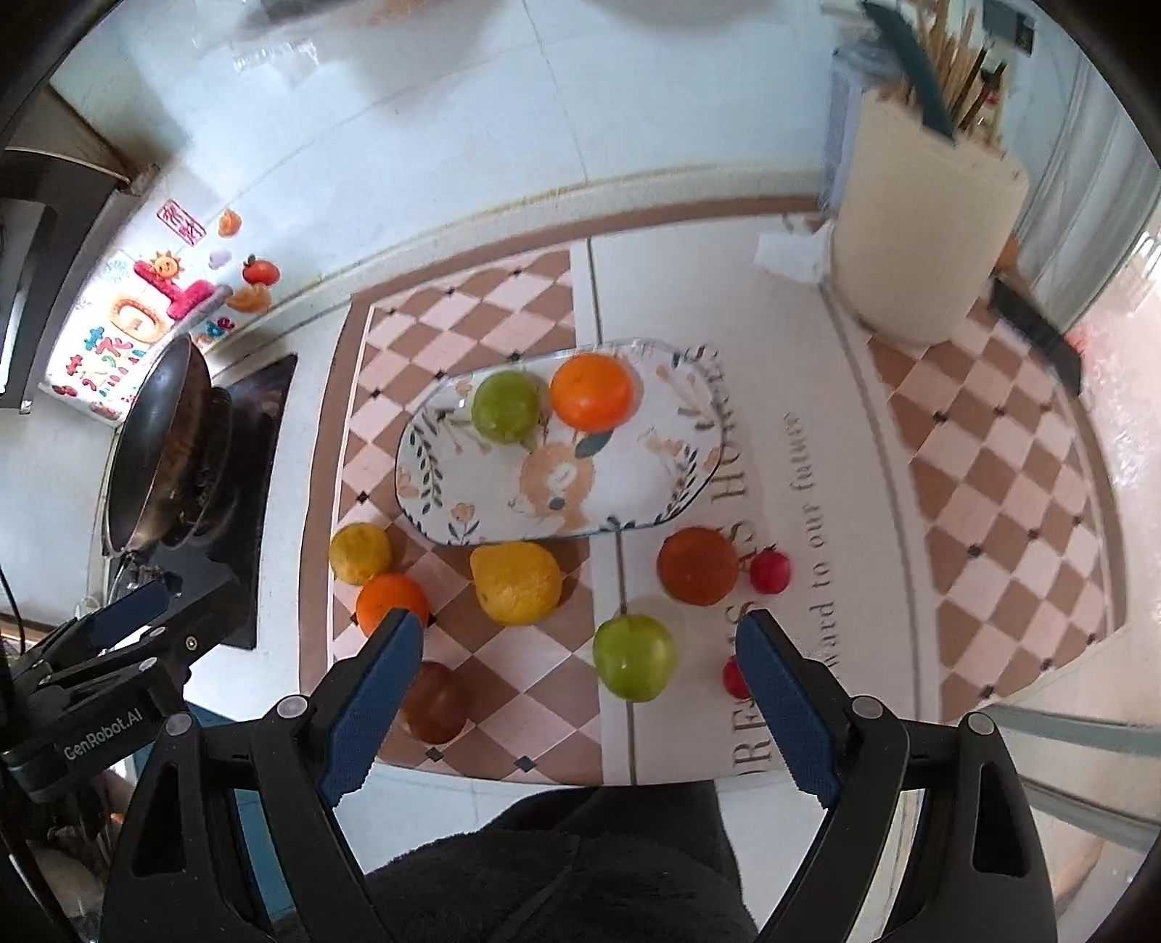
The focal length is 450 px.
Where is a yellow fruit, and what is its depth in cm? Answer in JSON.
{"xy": [517, 577], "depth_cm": 29.2}
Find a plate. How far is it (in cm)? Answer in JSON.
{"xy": [465, 489], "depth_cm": 37.5}
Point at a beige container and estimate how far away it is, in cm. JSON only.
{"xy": [900, 253], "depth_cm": 24.6}
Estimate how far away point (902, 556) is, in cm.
27.7
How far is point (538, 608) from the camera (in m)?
0.294
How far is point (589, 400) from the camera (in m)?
0.320
